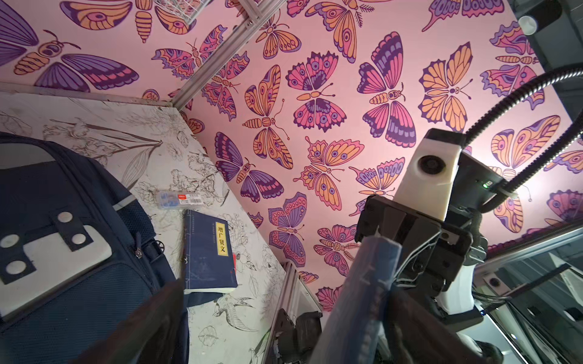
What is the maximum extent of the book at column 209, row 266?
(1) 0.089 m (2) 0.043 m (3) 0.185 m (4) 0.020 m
3
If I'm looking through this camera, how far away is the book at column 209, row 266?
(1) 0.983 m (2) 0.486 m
2
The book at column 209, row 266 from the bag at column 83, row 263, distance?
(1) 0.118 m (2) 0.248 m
2
